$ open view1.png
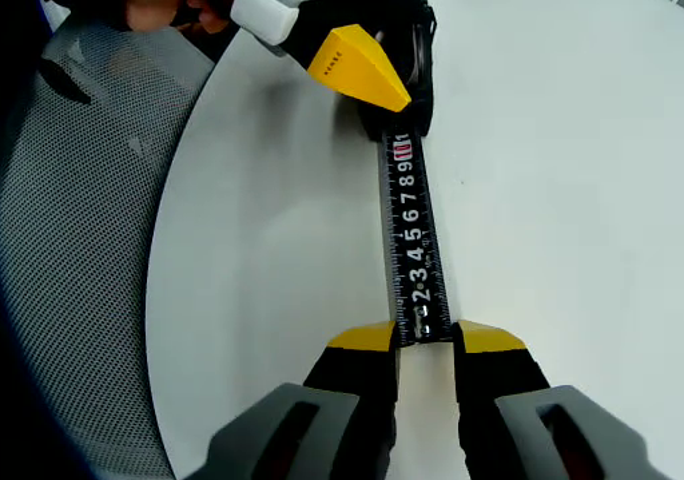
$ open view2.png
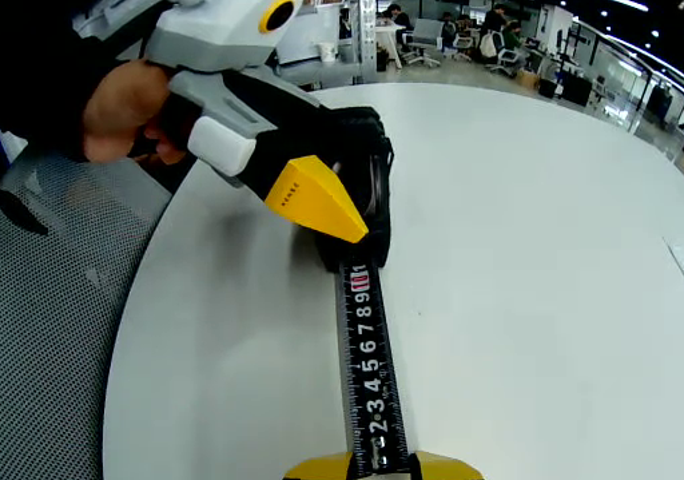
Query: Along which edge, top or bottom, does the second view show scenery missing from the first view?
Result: top
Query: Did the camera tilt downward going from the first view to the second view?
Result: no
